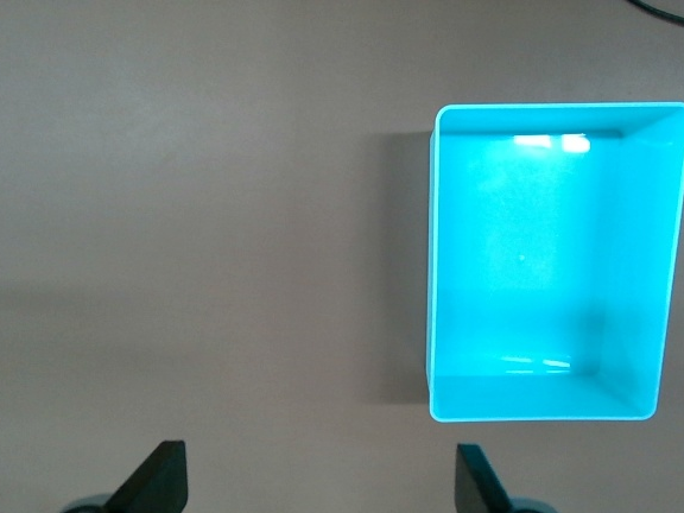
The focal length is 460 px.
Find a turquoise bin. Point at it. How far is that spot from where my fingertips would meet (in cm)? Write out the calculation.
Where the fingertips would meet: at (325, 454), depth ~ 16.4 cm
Turquoise bin: at (557, 198), depth ~ 54.0 cm
Ahead = object depth - fingertip depth = 54.0 - 16.4 = 37.6 cm
Right of the fingertips ~ 24.9 cm
Down from the fingertips ~ -16.4 cm
Total distance = sqrt(ahead**2 + right**2 + down**2) = sqrt(37.6**2 + 24.9**2 + (-16.4)**2) = 48.0 cm
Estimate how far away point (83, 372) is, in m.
0.59
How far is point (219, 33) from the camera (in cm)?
51.1
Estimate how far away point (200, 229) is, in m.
0.55
